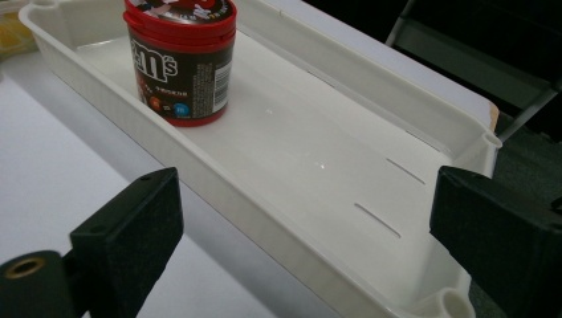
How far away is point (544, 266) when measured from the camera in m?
0.060

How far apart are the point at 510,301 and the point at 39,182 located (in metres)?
0.208

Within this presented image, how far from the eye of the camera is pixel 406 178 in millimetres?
230

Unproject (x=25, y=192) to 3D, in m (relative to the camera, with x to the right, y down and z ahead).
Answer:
(-0.135, 0.018, 0.151)

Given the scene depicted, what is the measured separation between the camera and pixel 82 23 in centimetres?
23.1

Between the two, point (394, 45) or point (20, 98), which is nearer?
point (20, 98)

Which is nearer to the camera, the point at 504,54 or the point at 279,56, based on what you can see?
the point at 279,56

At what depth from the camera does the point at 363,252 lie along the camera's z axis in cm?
17.6

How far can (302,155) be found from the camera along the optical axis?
219 mm

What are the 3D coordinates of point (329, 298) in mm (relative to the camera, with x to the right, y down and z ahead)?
(24, 69, 142)

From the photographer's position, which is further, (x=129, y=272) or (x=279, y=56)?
(x=279, y=56)

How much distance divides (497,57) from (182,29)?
1539 millimetres

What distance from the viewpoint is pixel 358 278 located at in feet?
0.397

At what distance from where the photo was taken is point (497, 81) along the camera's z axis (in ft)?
4.290

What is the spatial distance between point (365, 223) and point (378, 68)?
0.507 ft

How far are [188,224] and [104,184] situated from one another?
0.180 ft

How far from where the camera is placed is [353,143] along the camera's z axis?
242mm

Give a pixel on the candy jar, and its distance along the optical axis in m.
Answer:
(180, 60), 0.167 m
